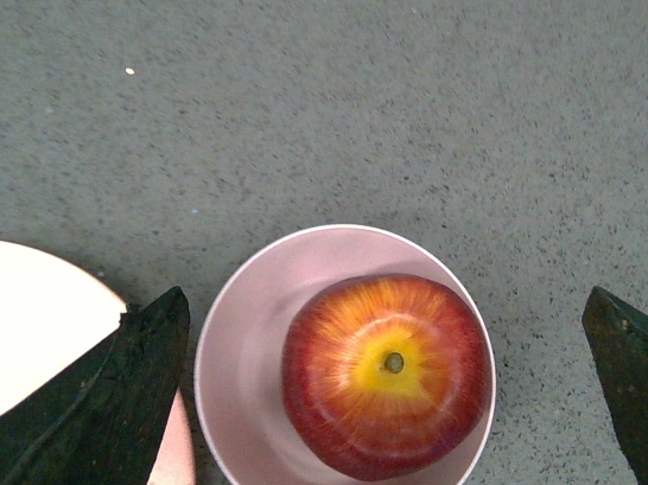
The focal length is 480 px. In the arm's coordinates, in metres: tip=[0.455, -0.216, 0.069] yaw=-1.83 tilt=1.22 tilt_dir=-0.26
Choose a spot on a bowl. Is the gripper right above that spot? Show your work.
Bowl: pixel (258, 447)
Going straight down, the gripper lands at: (355, 426)
Offset right in the image ≈ -0.039 m
Offset up in the image ≈ 0.002 m
Image right, in the arm's axes = (cos(yaw), sin(yaw)) = (cos(-1.83), sin(-1.83)) = (-0.256, -0.967)
Image up, in the arm's axes = (-sin(yaw), cos(yaw)) = (0.967, -0.256)
Move = offset right × image right + offset up × image up = -0.039 × (-0.256, -0.967) + 0.002 × (0.967, -0.256) = (0.012, 0.037) m
New position = tip + move = (0.455, -0.216) + (0.012, 0.037) = (0.467, -0.179) m
Distance to move = √(0.012² + 0.037²) = 0.039 m
Lined up (within 0.02 m)? 0.039 ≥ 0.02, so no
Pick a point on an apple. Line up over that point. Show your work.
Apple: pixel (387, 352)
Going straight down, the gripper lands at: (355, 426)
Offset right in the image ≈ 0.012 m
Offset up in the image ≈ 0.025 m
Image right, in the arm's axes = (cos(yaw), sin(yaw)) = (cos(-1.83), sin(-1.83)) = (-0.256, -0.967)
Image up, in the arm's axes = (-sin(yaw), cos(yaw)) = (0.967, -0.256)
Move = offset right × image right + offset up × image up = 0.012 × (-0.256, -0.967) + 0.025 × (0.967, -0.256) = (0.021, -0.018) m
New position = tip + move = (0.455, -0.216) + (0.021, -0.018) = (0.476, -0.234) m
Distance to move = √(0.021² + (-0.018)²) = 0.028 m
Lined up before moving (within 0.02 m)? 0.028 ≥ 0.02, so no
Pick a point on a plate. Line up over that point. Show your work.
Plate: pixel (33, 311)
Going straight down, the gripper lands at: (355, 426)
Offset right in the image ≈ -0.160 m
Offset up in the image ≈ 0.063 m
Image right, in the arm's axes = (cos(yaw), sin(yaw)) = (cos(-1.83), sin(-1.83)) = (-0.256, -0.967)
Image up, in the arm's axes = (-sin(yaw), cos(yaw)) = (0.967, -0.256)
Move = offset right × image right + offset up × image up = -0.160 × (-0.256, -0.967) + 0.063 × (0.967, -0.256) = (0.102, 0.139) m
New position = tip + move = (0.455, -0.216) + (0.102, 0.139) = (0.557, -0.077) m
Distance to move = √(0.102² + 0.139²) = 0.172 m
Lined up before moving (within 0.02 m)? 0.172 ≥ 0.02, so no
